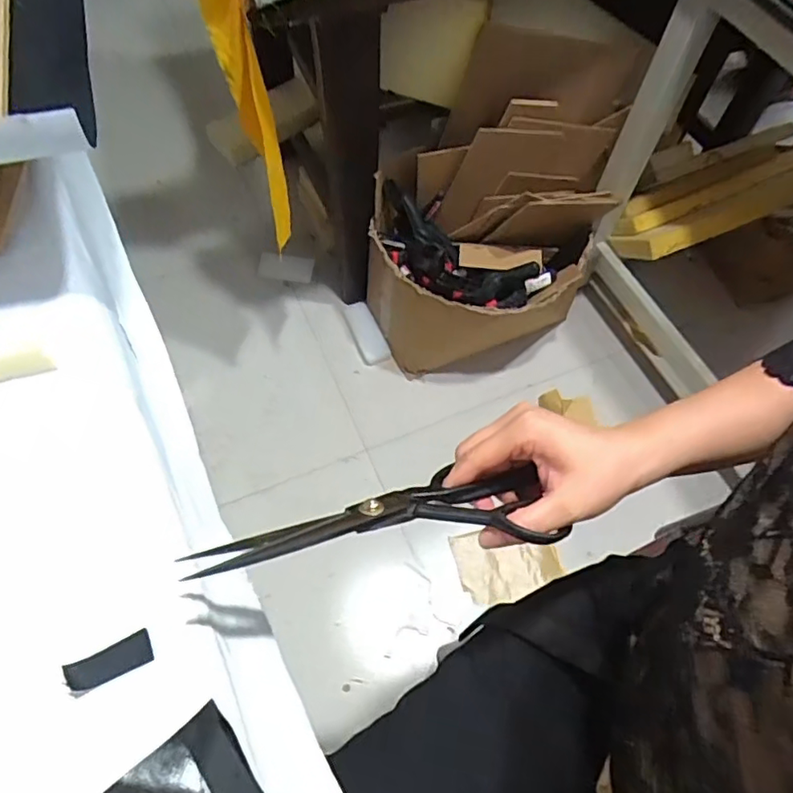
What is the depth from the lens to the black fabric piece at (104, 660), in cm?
33.9
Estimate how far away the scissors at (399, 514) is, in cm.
36.6
